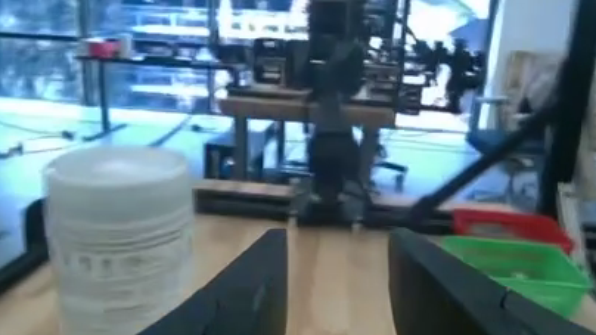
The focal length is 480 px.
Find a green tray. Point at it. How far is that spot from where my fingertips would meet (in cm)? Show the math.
Where the fingertips would meet: pixel (345, 250), depth ≈ 11.0 cm
Green tray: pixel (531, 267), depth ≈ 63.9 cm
Ahead = object depth − fingertip depth = 63.9 − 11.0 = 52.9 cm
Right of the fingertips ≈ 30.0 cm
Down from the fingertips ≈ 11.7 cm
Straight-line distance = √(ahead² + right² + down²) = √(52.9² + 30.0² + 11.7²) = 61.9 cm
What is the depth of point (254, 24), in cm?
456.0
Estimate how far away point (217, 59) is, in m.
4.644
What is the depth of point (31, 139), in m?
4.448
